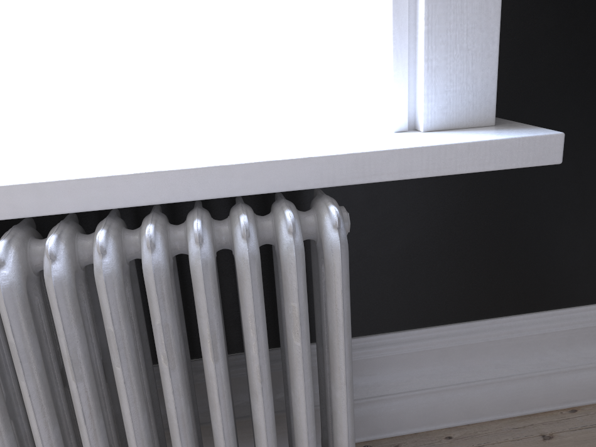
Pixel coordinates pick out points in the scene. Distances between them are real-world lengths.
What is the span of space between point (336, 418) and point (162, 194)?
1.97 ft

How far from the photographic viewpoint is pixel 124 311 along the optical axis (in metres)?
1.05

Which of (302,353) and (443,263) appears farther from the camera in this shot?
(443,263)

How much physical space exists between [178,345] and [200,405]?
1.69ft

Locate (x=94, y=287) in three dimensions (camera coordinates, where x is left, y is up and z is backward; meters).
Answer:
(0.44, -0.14, -1.21)

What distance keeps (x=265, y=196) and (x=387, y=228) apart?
34 centimetres

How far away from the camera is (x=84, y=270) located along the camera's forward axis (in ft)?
3.63

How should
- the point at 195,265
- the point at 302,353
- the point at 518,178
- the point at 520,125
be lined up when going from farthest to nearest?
the point at 518,178 → the point at 520,125 → the point at 302,353 → the point at 195,265

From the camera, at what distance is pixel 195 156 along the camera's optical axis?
3.85 feet

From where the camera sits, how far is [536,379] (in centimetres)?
167

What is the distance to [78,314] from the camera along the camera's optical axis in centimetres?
104

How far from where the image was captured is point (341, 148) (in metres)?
1.15

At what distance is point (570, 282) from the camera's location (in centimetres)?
163

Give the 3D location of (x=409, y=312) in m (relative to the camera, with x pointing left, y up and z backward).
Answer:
(-0.32, -0.25, -1.57)

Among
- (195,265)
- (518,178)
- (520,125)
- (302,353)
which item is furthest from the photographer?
(518,178)

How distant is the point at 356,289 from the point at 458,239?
0.31m

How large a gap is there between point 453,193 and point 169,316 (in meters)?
0.83

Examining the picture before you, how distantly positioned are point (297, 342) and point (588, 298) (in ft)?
3.39

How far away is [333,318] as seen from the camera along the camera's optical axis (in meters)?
1.11

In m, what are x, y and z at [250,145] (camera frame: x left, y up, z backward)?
(0.11, 0.17, -1.25)

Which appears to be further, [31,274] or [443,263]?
[443,263]

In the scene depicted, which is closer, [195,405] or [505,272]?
[195,405]

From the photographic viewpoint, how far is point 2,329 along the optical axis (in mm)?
1119
